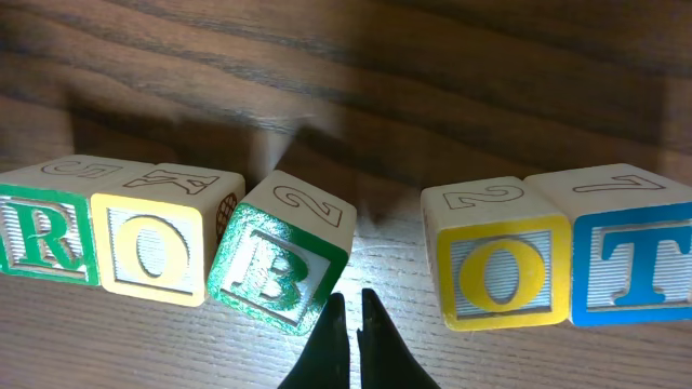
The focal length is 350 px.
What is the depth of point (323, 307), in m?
0.08
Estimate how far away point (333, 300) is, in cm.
8.5
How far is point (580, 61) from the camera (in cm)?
9.3
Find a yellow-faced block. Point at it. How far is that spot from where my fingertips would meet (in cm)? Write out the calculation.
Where the fingertips would meet: pixel (342, 321), depth ≈ 9.5 cm
Yellow-faced block: pixel (498, 231), depth ≈ 8.0 cm
Forward = object depth - fingertip depth = 8.0 - 9.5 = -1.5 cm
Right of the fingertips ≈ 3.6 cm
Down from the fingertips ≈ -2.6 cm
Straight-line distance = sqrt(forward^2 + right^2 + down^2) = sqrt((-1.5)^2 + 3.6^2 + (-2.6)^2) = 4.7 cm
